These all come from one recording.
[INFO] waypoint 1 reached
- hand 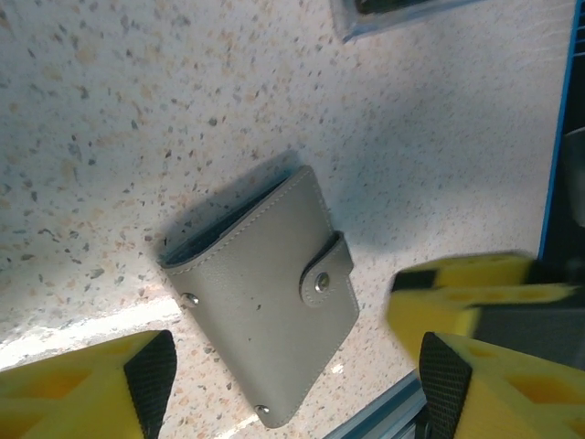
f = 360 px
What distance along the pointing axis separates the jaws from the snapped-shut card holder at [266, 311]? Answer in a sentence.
In the gripper's forward direction, the gap from the tips to the snapped-shut card holder at [266, 311] measures 5.1 cm.

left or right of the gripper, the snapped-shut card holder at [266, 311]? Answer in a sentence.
To bring the tool in line with the snapped-shut card holder at [266, 311], nudge it left.

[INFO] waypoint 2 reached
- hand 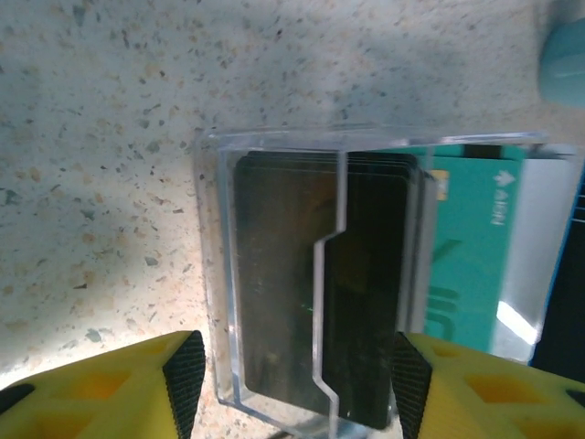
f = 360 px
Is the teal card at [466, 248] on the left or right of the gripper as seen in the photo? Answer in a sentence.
With respect to the fingers, the teal card at [466, 248] is located on the right.

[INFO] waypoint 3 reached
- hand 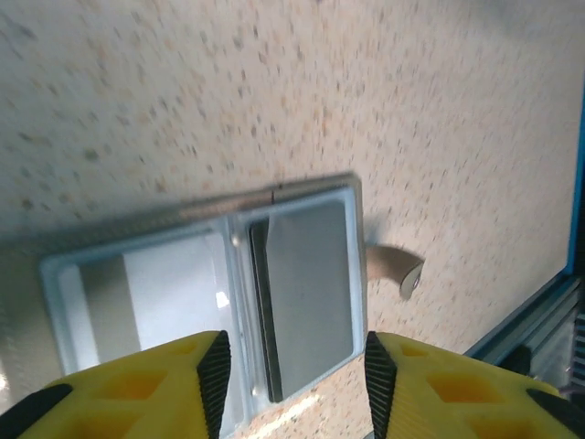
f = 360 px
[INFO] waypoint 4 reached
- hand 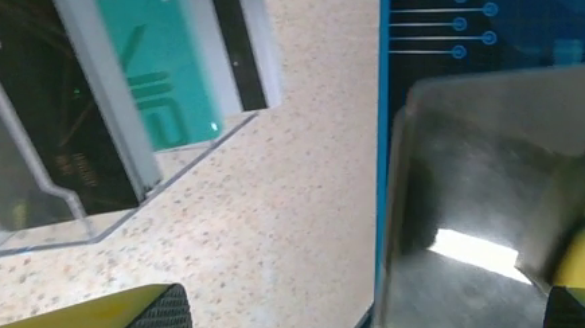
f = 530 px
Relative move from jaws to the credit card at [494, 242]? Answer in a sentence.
Getting the fingertips onto the credit card at [494, 242] requires moving 2.5 cm right, 0.4 cm up and 1.5 cm forward.

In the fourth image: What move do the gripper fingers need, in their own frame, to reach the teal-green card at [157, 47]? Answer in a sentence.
For the jaws to reach the teal-green card at [157, 47], they need to travel 8.3 cm left, 0.5 cm up and 12.8 cm forward.

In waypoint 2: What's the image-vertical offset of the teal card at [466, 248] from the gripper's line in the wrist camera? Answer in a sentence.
In the end effector's frame, the teal card at [466, 248]'s up/down displacement from the approach line is 0.4 cm up.

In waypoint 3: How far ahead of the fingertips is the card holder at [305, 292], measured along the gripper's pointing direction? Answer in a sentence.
Depth-wise, along the approach, the card holder at [305, 292] lies in front of the fingers by 6.4 cm.

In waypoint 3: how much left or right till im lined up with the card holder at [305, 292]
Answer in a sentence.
The horizontal offset in the image from the tool tip to the card holder at [305, 292] is 0.4 cm right.

